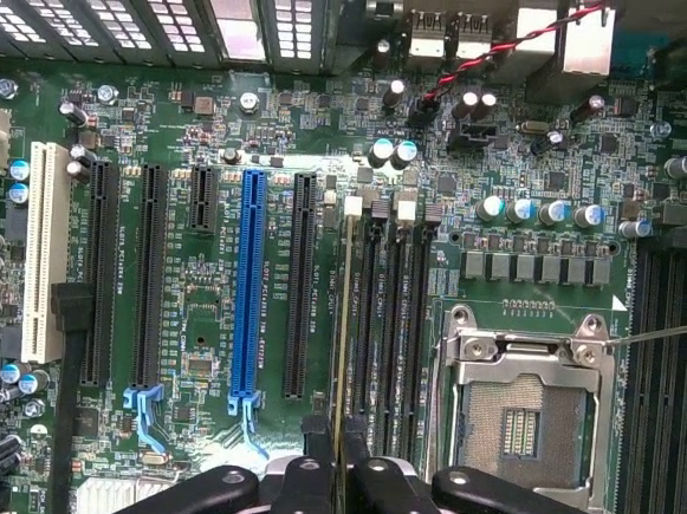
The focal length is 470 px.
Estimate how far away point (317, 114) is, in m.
0.193
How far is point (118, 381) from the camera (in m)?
0.195
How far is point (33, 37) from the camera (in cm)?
17.4
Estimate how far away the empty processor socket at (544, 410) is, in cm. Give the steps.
Real span ≈ 7.3 cm
Opposite edges: (439, 402), (610, 415)
Apparent span = √((610 − 439)² + (415 − 402)²) = 171 px
Depth = focal length × real span / apparent span = 470 × 7.3 / 171 = 20.1 cm
